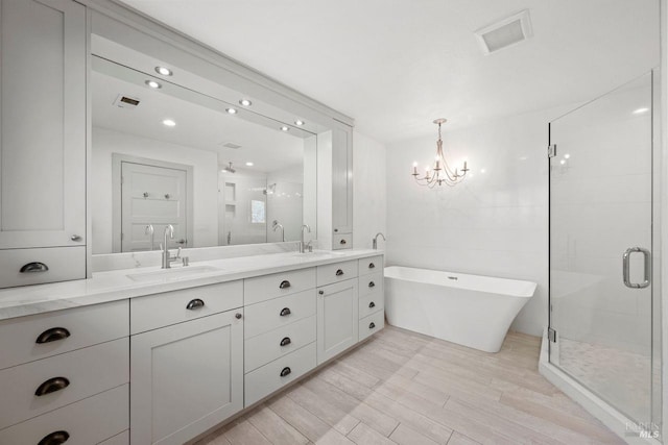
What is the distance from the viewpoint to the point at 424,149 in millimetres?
3691

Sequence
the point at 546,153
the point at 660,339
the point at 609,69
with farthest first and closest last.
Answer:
the point at 546,153, the point at 609,69, the point at 660,339

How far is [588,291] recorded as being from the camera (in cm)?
209

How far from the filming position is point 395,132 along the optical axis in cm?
355

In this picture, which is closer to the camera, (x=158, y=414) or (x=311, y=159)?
(x=158, y=414)

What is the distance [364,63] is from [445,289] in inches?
89.1

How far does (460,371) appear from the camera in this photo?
2.19m

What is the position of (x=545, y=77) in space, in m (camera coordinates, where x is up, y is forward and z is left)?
(1.22, 2.19, -1.78)

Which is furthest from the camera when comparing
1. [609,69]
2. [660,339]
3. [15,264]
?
[609,69]

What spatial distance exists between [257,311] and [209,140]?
1.47m

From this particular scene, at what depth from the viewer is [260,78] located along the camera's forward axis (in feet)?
6.96

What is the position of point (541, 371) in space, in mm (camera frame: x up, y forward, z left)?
(-1230, 2143, -1707)

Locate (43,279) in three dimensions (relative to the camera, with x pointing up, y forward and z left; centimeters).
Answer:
(-27, 124, 139)

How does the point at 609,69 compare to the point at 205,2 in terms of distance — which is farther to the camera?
the point at 609,69

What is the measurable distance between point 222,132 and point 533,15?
230 centimetres

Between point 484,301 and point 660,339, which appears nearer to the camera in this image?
point 660,339

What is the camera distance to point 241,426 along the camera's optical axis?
5.21ft

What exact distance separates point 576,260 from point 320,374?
232 cm

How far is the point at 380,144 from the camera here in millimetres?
3982

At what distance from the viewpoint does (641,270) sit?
1.81 meters

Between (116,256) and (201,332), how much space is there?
2.72ft

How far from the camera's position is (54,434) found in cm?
100

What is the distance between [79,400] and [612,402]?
9.42ft
